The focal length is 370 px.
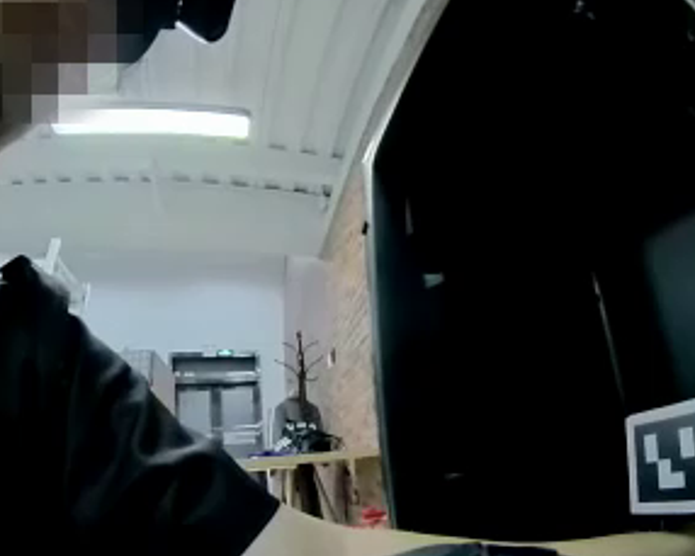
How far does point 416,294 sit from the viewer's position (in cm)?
36.4

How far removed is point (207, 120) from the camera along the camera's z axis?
208.9cm

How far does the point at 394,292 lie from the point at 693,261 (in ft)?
1.086

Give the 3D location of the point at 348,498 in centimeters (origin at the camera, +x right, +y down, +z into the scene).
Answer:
(-6.3, 127.6, 196.0)

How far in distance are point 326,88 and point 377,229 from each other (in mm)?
2281

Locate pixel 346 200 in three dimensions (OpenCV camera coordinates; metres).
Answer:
(-0.016, -0.497, 2.463)

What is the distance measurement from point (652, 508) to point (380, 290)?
0.291 metres

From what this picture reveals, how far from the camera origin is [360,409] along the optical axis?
1.831m

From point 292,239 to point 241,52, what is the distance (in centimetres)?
143.4

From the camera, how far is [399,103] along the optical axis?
1.189 feet

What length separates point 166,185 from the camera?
308.7cm

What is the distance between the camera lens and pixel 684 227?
0.302 m

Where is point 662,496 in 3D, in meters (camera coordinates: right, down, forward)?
(0.166, 0.117, 0.126)

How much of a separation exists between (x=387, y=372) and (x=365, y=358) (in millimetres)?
1499

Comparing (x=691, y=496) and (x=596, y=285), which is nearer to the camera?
(x=691, y=496)

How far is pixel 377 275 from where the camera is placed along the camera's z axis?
0.369 m

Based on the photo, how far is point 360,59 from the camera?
2161mm

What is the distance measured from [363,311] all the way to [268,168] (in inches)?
60.58

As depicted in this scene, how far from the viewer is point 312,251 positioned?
3177mm

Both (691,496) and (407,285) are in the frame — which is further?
(407,285)
